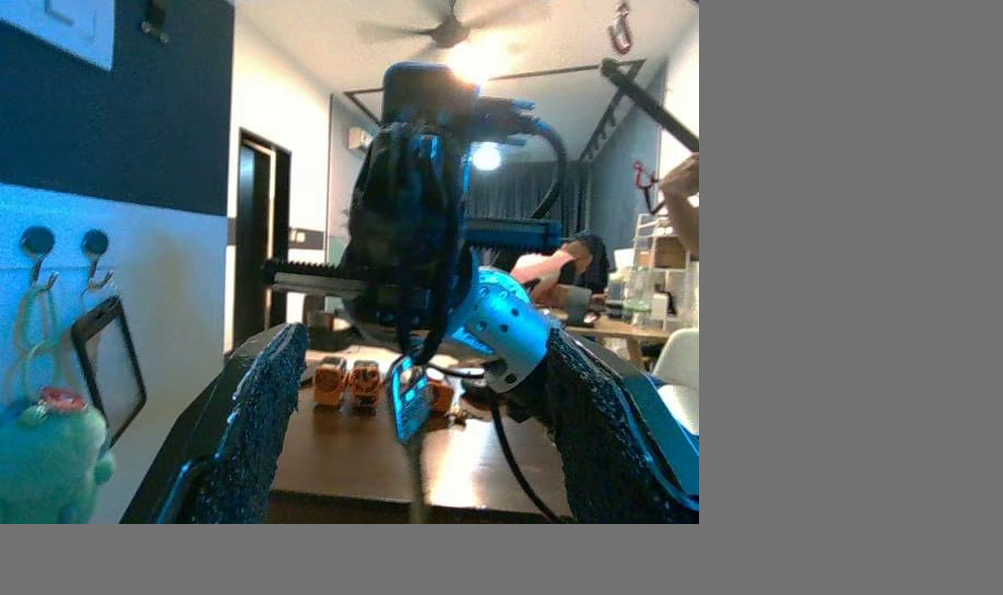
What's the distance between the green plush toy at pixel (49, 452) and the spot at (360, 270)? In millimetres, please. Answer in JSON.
{"estimate_mm": 234}
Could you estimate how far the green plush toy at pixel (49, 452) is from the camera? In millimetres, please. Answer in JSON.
{"estimate_mm": 263}
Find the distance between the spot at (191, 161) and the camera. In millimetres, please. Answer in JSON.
{"estimate_mm": 437}
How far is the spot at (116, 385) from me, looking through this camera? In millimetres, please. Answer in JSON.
{"estimate_mm": 336}
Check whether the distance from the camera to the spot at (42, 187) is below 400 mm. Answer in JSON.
{"estimate": true}
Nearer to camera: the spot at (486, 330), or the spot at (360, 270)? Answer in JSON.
{"estimate": "spot at (360, 270)"}
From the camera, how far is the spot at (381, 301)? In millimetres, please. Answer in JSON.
{"estimate_mm": 174}
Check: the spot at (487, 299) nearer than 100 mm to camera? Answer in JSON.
{"estimate": false}
